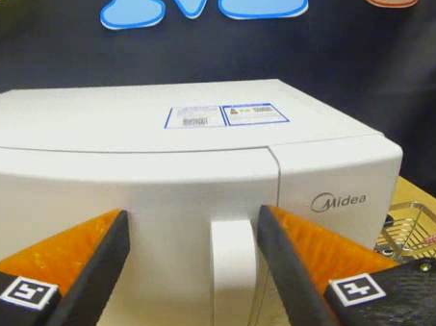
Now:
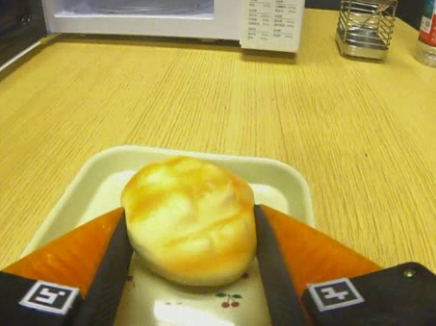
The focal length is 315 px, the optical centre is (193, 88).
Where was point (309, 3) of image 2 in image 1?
hidden
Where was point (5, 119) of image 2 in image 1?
out of view
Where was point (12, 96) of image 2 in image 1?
out of view
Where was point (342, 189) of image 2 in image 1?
out of view
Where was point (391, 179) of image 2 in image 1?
out of view
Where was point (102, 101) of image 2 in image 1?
out of view
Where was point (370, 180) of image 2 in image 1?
out of view
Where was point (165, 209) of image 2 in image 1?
out of view
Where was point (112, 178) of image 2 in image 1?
out of view
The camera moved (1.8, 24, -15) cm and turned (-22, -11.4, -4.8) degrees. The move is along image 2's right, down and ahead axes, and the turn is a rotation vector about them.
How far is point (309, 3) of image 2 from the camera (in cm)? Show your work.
Match in image 1: hidden, so can't triangulate
Estimated depth ≈ 66.6 cm
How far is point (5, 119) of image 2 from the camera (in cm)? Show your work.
Match in image 1: out of view, so can't triangulate
Estimated depth ≈ 28.9 cm
